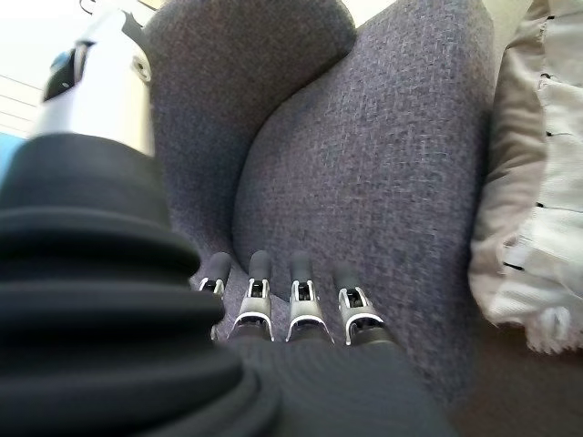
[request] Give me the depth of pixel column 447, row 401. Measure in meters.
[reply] 0.307 m.
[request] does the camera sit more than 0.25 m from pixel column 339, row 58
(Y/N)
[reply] Y.
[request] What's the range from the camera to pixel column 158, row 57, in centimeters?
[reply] 64.5 cm.
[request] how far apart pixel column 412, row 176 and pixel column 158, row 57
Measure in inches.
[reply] 23.2 in.
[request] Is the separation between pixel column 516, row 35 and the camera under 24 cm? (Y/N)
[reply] N.
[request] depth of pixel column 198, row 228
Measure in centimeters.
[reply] 69.2 cm.
